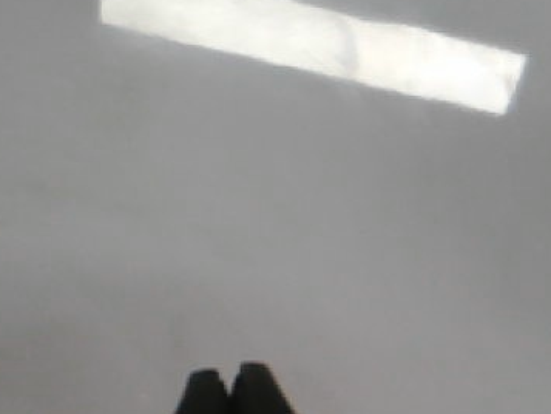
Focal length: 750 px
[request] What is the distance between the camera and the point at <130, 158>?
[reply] 19.6 cm.
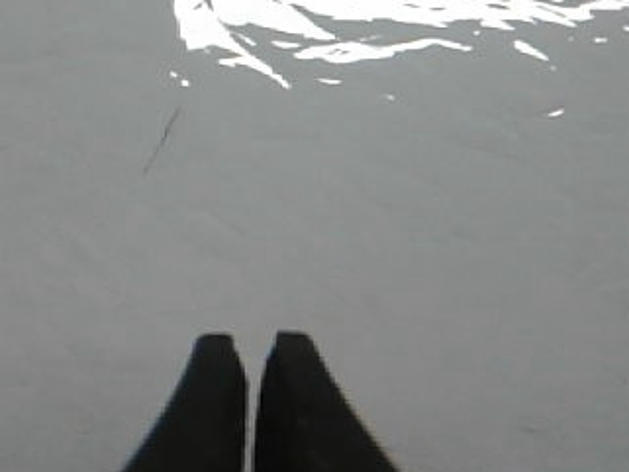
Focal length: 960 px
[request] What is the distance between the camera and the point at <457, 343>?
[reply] 19.2 cm.
